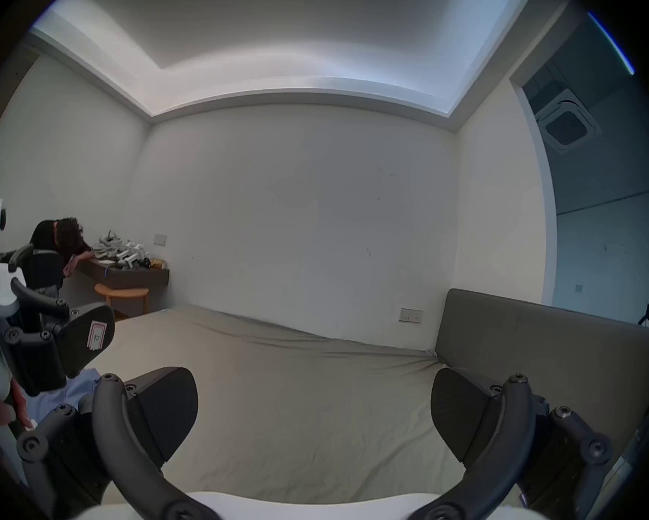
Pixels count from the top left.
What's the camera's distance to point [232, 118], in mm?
1549 mm
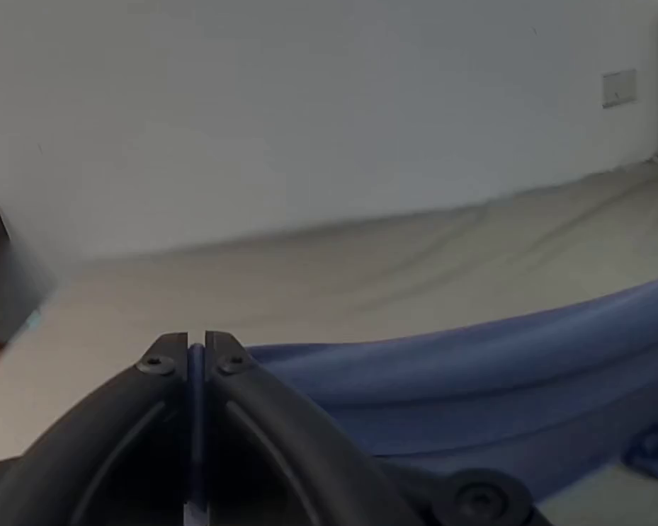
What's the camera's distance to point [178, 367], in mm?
92 mm
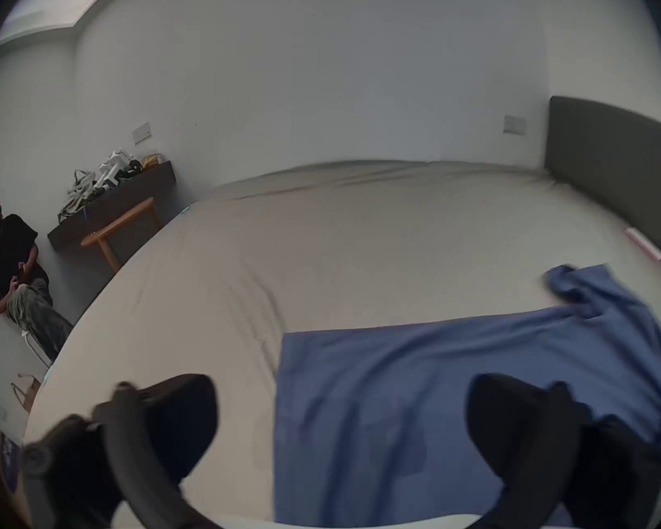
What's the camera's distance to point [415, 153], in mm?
1049 mm
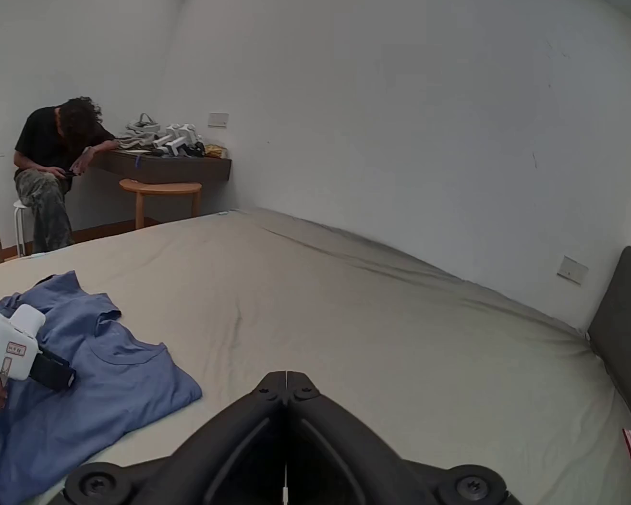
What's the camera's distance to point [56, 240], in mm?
908 mm
